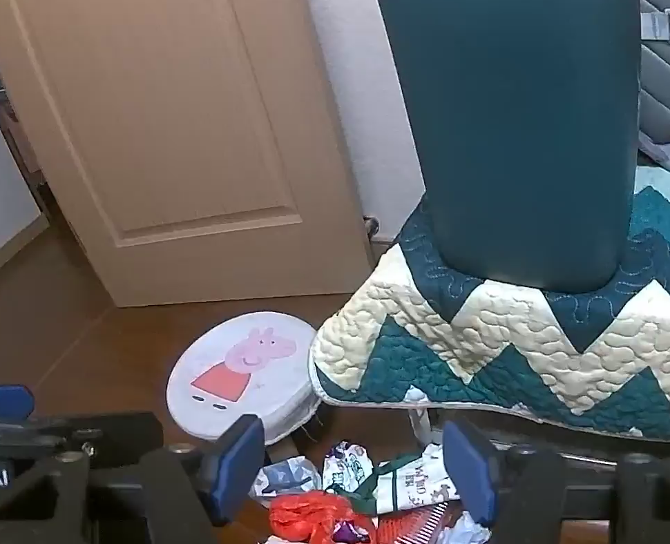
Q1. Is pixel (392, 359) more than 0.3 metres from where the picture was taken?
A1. yes

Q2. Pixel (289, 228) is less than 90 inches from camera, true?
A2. yes

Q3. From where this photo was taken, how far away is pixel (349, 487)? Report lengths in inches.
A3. 28.8 inches

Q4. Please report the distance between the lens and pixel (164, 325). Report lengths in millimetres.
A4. 1306 millimetres

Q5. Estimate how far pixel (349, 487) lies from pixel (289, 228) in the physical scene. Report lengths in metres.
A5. 0.594 metres

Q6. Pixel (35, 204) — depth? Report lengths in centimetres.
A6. 231.1 centimetres

